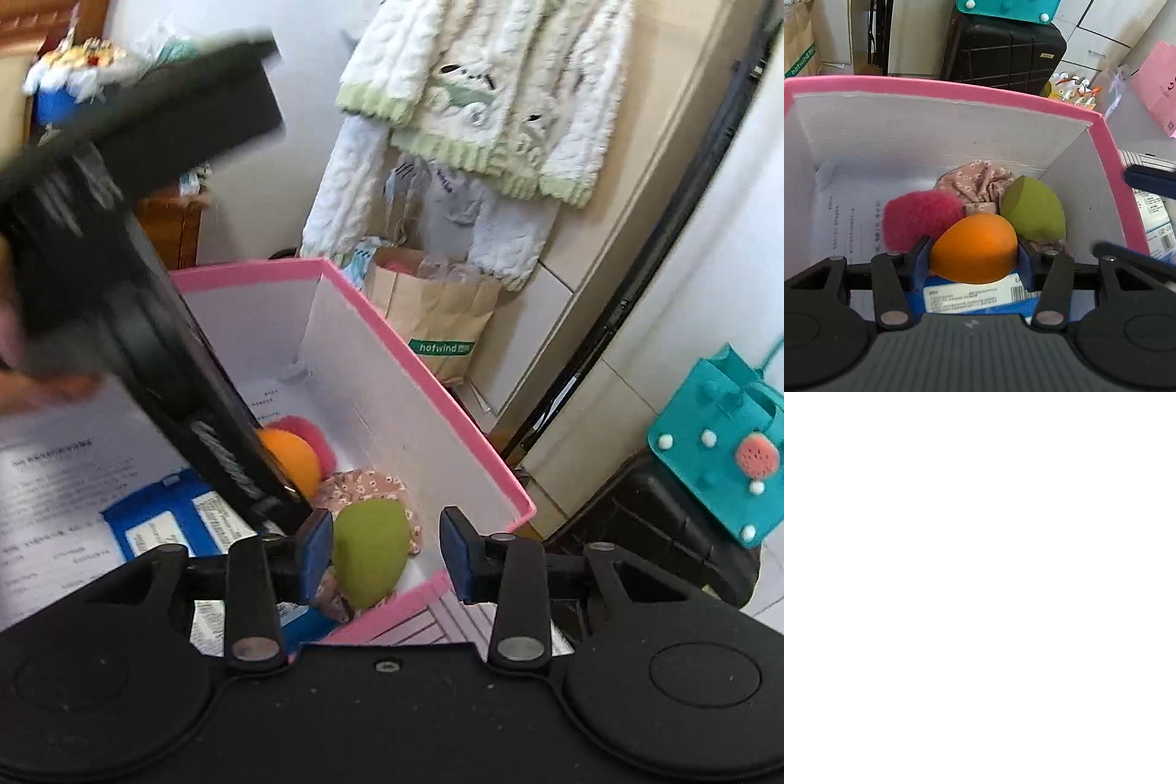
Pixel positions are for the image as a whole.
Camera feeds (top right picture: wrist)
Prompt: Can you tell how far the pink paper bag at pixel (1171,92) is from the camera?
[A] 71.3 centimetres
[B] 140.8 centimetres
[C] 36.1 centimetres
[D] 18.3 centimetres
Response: [A]

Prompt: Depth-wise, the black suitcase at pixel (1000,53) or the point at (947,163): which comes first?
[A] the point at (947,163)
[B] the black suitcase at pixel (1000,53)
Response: [A]

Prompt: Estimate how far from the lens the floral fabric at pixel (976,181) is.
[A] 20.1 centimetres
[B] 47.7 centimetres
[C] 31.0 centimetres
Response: [A]

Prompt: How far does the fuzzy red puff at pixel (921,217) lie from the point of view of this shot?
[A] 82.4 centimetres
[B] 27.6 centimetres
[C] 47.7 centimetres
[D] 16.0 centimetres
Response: [D]

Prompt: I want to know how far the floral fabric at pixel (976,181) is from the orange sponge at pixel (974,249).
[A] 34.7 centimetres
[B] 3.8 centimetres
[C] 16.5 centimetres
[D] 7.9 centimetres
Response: [D]

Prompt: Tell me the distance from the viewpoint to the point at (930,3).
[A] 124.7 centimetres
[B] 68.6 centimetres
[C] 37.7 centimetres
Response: [B]

